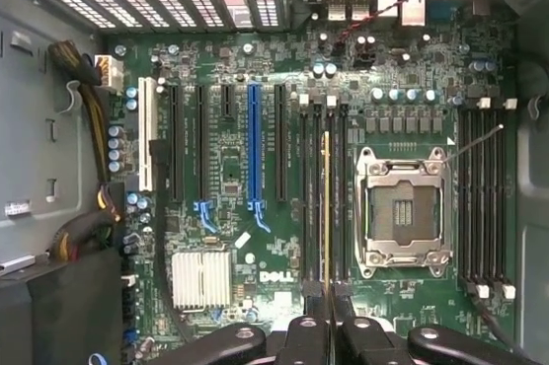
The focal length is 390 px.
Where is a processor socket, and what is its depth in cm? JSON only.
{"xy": [404, 214], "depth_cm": 30.6}
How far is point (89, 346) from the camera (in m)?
0.240
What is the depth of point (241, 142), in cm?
30.7
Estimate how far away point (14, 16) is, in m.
0.215
